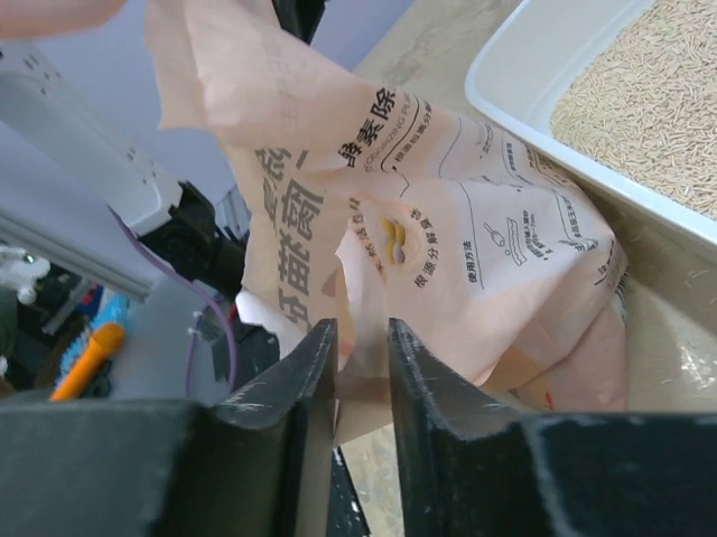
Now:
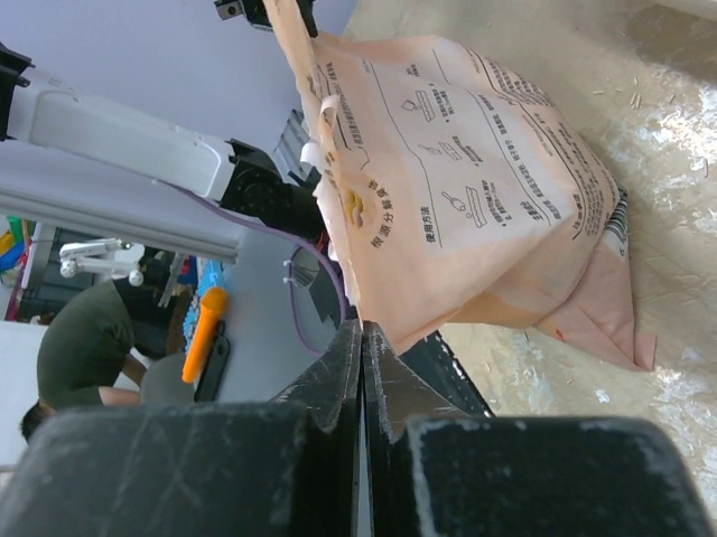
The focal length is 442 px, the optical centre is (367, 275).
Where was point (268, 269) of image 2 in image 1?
[175, 316]
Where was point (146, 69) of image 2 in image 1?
[113, 95]
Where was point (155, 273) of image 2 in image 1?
[51, 295]
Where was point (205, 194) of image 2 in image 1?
[131, 223]
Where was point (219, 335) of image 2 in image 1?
[100, 374]
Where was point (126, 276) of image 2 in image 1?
[15, 291]
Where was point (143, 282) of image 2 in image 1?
[35, 302]
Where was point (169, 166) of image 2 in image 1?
[104, 187]
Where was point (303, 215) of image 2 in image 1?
[226, 270]
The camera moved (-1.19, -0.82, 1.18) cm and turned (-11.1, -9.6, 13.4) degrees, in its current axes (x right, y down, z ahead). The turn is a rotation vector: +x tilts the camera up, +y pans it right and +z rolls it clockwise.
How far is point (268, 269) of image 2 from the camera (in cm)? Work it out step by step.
Same point in image 1: (175, 316)
Lens distortion: small
Without the rotation = (175, 316) rotated by (11.1, 9.6, -13.4) degrees = (262, 263)
Disparity in x = 262 - 268 = -6 px, too small to triangulate
Depth by eye ≈ 72.1 cm
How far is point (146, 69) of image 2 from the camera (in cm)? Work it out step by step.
Same point in image 1: (113, 95)
Lens distortion: small
Without the rotation = (113, 95) rotated by (11.1, 9.6, -13.4) degrees = (143, 66)
Disparity in x = 143 - 146 = -3 px, too small to triangulate
Depth by eye ≈ 65.7 cm
